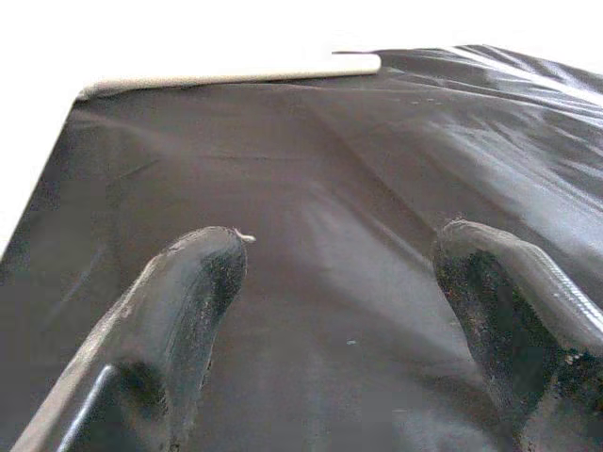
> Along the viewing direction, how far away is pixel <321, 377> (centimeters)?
About 17.6 centimeters.
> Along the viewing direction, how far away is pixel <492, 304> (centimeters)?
About 7.6 centimeters.
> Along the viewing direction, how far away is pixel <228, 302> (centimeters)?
About 9.1 centimeters.
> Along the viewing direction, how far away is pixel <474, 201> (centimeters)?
About 25.5 centimeters.
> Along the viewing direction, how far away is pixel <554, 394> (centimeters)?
About 6.2 centimeters.
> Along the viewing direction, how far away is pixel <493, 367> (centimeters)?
About 7.6 centimeters.
